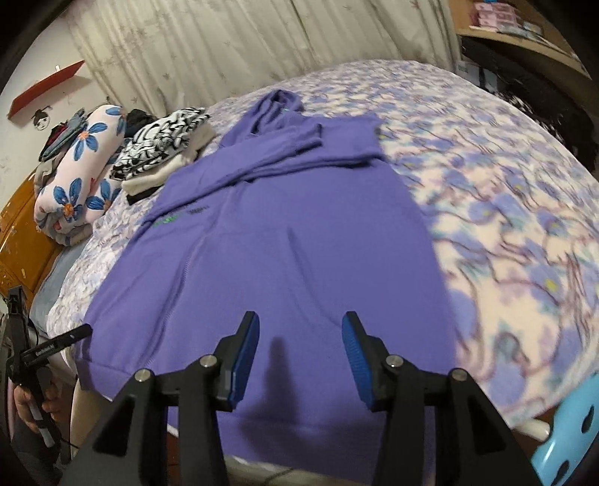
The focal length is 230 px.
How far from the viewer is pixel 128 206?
0.57 meters

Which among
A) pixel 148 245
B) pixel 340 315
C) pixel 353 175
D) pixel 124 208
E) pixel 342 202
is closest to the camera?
pixel 340 315

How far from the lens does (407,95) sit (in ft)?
1.48

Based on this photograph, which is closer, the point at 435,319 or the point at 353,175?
the point at 435,319

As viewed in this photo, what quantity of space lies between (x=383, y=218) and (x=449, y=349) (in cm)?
13.2

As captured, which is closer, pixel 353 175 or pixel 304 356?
pixel 304 356

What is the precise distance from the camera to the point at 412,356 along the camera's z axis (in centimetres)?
11.4

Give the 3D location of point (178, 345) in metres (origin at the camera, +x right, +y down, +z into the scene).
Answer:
(-0.107, 0.077, 0.171)

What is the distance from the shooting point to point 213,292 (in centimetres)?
20.3

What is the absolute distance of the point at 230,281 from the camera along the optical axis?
0.21 metres

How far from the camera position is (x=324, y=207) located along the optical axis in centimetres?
24.7

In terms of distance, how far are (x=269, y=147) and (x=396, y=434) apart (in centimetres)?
42.2

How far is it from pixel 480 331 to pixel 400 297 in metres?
0.06

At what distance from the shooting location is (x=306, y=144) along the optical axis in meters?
0.35

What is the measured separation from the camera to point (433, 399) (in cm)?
6.1

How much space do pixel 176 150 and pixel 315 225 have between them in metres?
0.52

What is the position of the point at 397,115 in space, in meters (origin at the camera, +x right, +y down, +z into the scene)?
(0.207, -0.304, 0.390)

